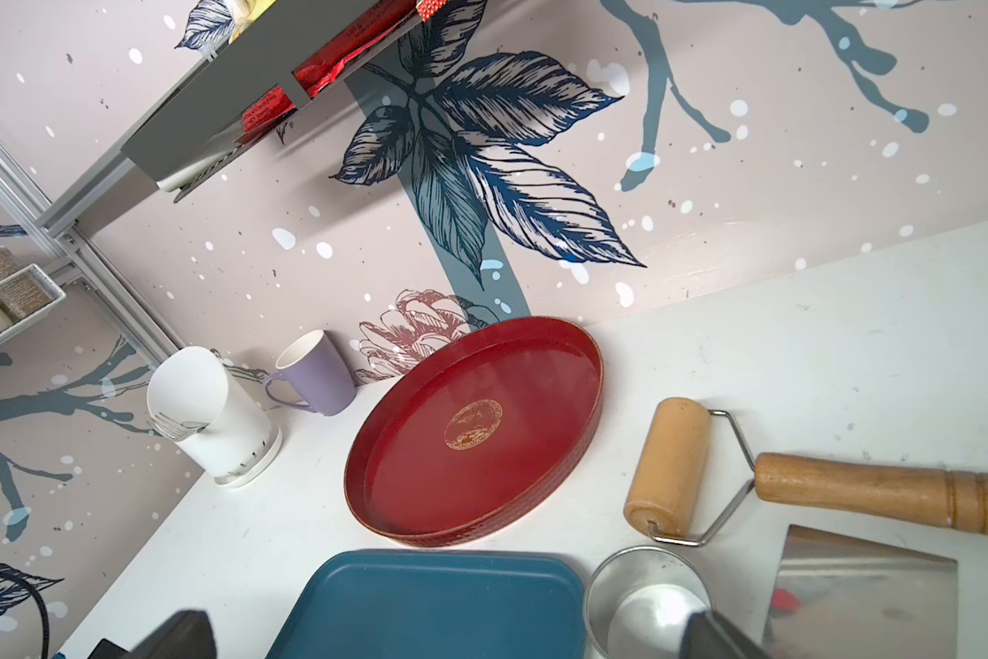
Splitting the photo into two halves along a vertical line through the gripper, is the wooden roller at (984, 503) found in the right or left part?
right
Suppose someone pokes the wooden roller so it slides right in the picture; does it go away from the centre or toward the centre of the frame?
away from the centre
